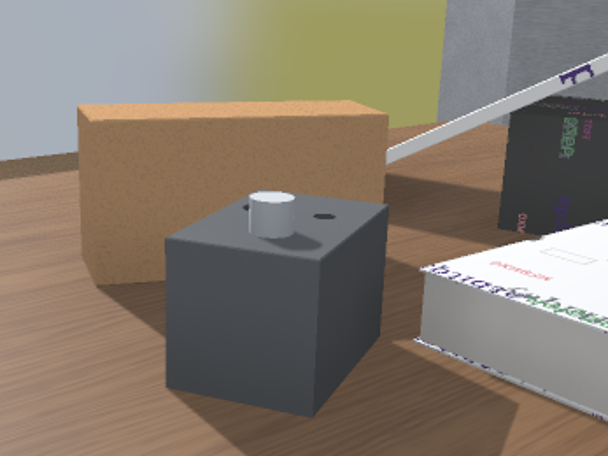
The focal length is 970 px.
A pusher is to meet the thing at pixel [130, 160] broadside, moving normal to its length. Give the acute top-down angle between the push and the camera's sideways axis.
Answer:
approximately 69°
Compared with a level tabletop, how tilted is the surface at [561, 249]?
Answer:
approximately 0°
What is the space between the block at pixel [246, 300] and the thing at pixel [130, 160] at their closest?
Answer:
approximately 49 mm
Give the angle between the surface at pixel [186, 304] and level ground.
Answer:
approximately 90°
